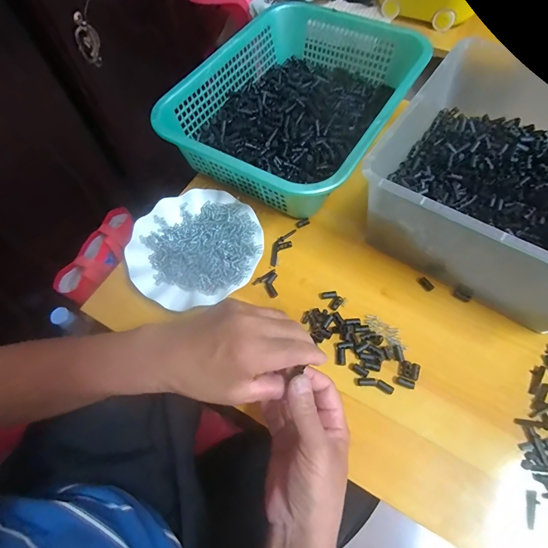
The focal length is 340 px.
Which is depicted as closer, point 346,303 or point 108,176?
point 346,303

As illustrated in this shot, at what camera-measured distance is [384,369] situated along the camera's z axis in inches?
15.45

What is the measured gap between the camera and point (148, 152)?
89.0 centimetres

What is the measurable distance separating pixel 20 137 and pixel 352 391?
0.757m

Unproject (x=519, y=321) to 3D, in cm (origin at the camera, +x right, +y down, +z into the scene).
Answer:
(29.7, 5.8, 41.4)

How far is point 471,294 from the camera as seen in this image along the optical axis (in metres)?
0.426

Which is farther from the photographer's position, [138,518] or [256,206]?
[256,206]

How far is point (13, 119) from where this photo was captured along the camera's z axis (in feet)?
2.006

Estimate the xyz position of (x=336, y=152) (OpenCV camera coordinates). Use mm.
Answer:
(91, -177, 490)

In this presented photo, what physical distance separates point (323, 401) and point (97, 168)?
31.88 inches

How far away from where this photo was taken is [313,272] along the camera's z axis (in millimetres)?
459

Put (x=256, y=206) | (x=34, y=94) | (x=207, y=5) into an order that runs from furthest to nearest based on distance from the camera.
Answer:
1. (x=207, y=5)
2. (x=34, y=94)
3. (x=256, y=206)

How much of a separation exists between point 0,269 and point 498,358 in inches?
35.24

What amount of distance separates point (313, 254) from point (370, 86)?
35.4 cm

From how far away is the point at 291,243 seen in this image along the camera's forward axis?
0.478 m

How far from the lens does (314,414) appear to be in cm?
27.9

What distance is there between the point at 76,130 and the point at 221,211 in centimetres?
49.3

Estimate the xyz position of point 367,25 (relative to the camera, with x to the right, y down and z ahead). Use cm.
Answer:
(15.7, -41.9, 56.7)

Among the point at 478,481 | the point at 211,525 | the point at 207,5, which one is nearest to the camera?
the point at 478,481

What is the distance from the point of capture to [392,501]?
0.343 m

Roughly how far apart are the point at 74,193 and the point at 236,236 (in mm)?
594

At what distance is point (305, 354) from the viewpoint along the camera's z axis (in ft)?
0.921

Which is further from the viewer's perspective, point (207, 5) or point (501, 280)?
point (207, 5)
